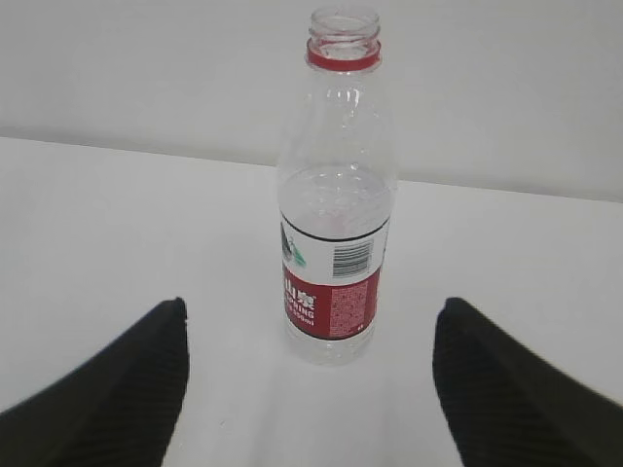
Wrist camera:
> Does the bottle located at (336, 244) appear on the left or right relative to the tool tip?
Right.
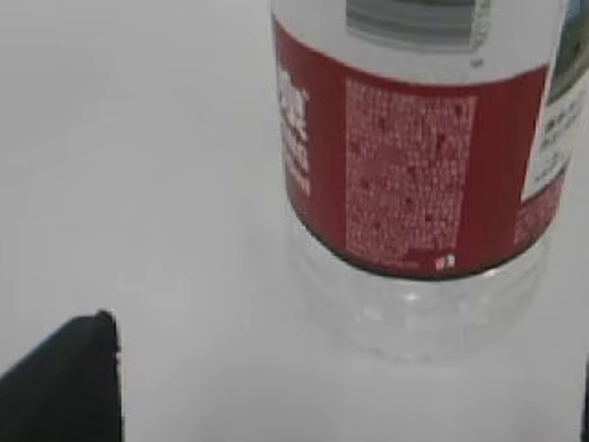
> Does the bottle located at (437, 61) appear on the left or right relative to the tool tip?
Right.
